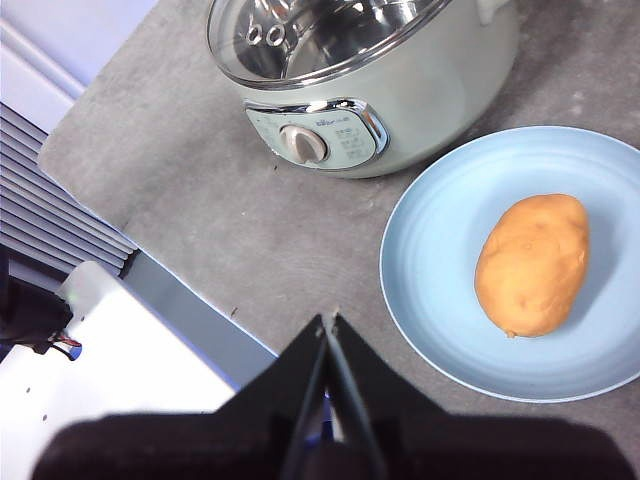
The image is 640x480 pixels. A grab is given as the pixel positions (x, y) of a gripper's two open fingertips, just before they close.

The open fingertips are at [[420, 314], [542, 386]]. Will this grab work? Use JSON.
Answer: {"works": false, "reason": "misses"}

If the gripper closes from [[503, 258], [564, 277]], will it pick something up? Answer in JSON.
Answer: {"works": false, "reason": "too_narrow"}

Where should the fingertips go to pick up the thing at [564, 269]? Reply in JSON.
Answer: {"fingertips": [[473, 245], [602, 295]]}

